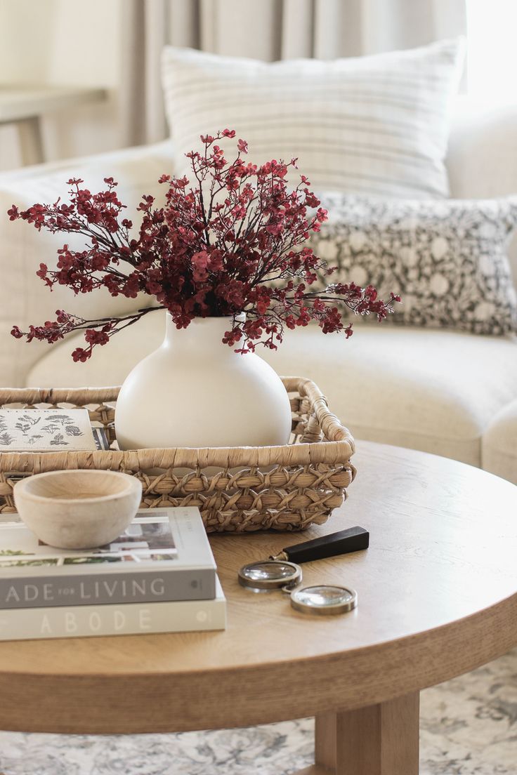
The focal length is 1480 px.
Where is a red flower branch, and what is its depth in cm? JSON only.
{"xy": [200, 253], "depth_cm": 174.4}
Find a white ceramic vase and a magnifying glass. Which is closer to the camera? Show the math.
White ceramic vase: pixel (201, 394), depth: about 184.7 cm
Magnifying glass: pixel (292, 572), depth: about 167.7 cm
Compare the depths: 167.7 < 184.7
Closer: magnifying glass
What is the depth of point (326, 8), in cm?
405.6
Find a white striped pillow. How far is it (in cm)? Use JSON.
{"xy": [324, 113], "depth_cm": 338.4}
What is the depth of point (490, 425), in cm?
261.9
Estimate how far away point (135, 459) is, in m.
1.75
